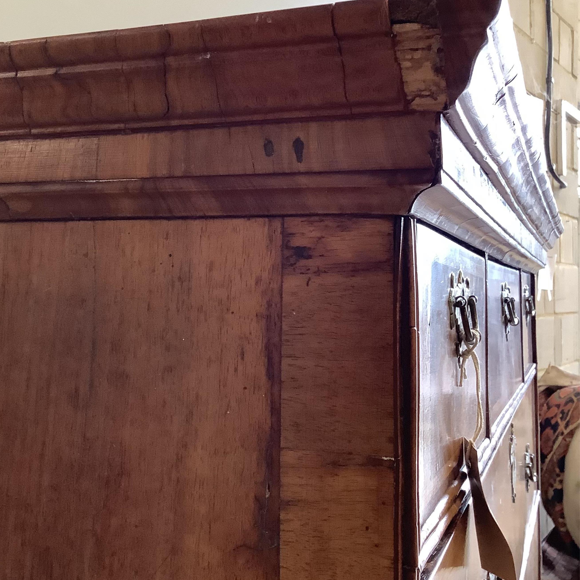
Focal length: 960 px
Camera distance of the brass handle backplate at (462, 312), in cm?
approx. 62.2 cm
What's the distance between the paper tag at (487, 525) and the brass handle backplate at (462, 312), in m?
approx. 0.134 m
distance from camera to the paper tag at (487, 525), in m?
approx. 0.602 m
